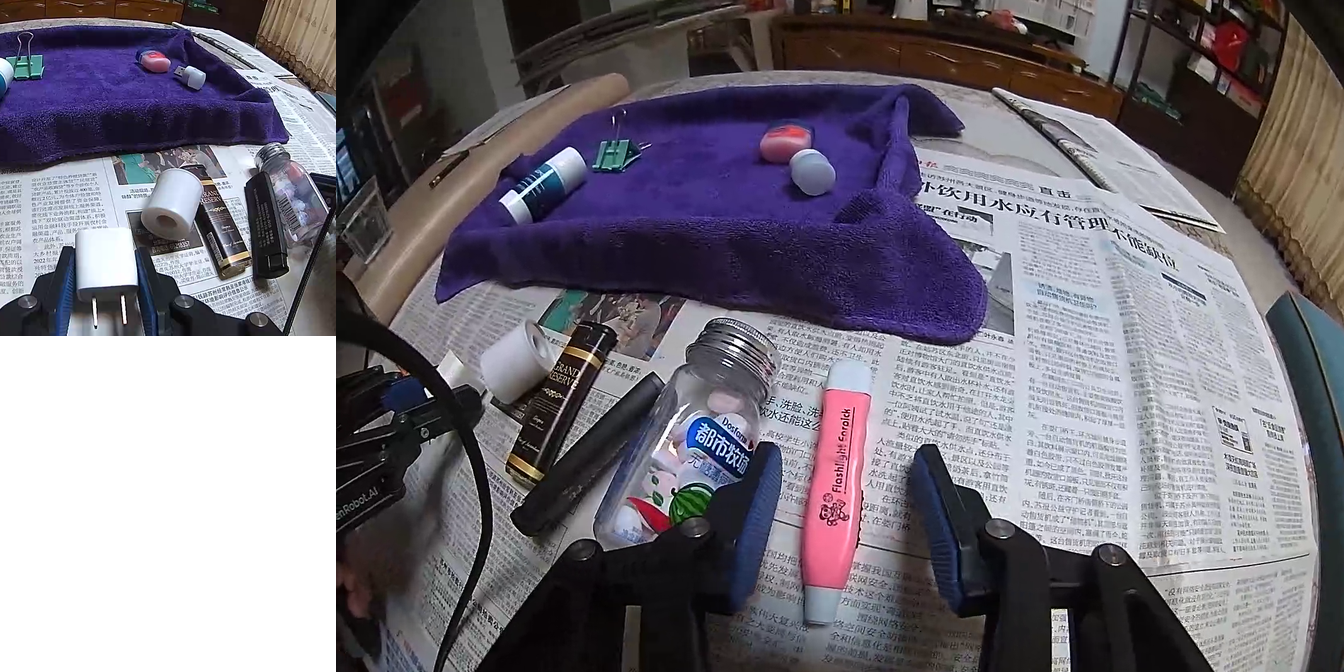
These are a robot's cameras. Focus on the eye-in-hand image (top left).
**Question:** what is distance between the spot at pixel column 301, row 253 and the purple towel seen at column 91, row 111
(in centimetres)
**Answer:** About 18.3 cm.

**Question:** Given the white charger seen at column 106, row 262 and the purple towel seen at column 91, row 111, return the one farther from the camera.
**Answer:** I think the purple towel.

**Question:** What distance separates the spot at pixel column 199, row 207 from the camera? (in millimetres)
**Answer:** 157 mm.

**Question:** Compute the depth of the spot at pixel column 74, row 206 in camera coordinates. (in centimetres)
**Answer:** The camera is 13.8 cm from the spot at pixel column 74, row 206.

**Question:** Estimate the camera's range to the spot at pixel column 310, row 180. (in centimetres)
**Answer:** About 17.0 cm.

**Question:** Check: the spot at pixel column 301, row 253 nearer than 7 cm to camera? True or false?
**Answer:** False

